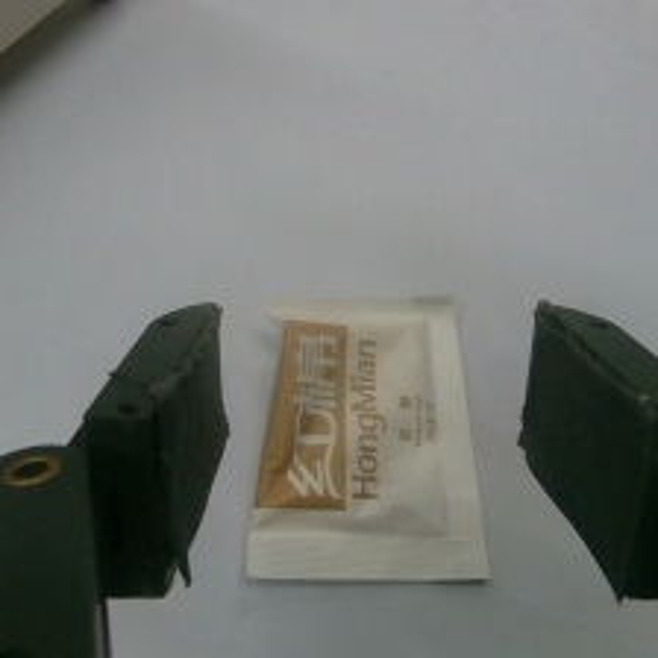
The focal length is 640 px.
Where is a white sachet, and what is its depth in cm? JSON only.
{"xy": [365, 515], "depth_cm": 13.9}
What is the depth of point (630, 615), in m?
0.129
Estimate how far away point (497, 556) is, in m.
0.136
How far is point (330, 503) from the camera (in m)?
0.138
